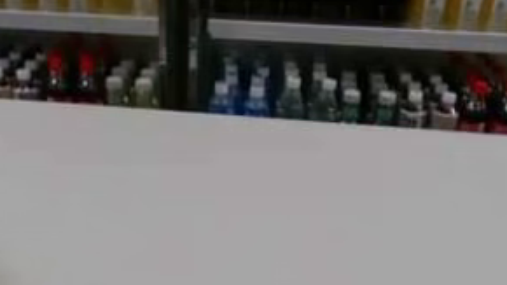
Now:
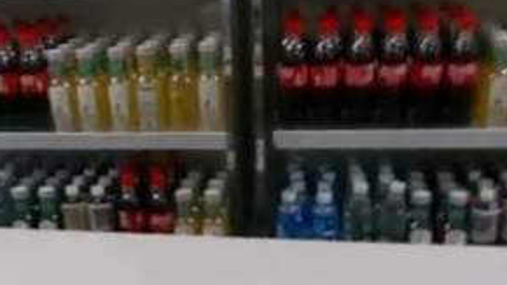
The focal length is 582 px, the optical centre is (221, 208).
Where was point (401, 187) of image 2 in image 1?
[333, 85]
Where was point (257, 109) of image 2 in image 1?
out of view
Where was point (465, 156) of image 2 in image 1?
[397, 58]
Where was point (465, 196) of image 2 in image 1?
[394, 97]
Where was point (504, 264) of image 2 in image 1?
[416, 147]
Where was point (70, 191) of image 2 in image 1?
out of view
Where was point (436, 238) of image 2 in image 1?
hidden
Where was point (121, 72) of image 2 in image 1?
out of view
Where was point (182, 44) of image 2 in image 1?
out of view
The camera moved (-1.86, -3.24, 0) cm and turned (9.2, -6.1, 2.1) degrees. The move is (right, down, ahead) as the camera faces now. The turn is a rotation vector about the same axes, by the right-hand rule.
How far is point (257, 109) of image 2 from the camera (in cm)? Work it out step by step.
Match in image 1: out of view, so can't triangulate
Estimated depth: about 120.9 cm
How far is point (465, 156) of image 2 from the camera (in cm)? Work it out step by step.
Match in image 1: (397, 58)
Lens distortion: small
Corrected for the turn = (397, 58) rotated by (-9.2, 6.1, -2.1) degrees = (457, 143)
Shift in y = 143 - 156 = -13 px
Pixels from centre = 143 - 208 = -65 px
Depth = (focal length * move down - pixels from centre * move ahead) / shift = (582 * (-3.24) - (-65) * 0) / (-13) = (-1885.68 - 0) / (-13) = -1885.68 / (-13) = 145.1 cm
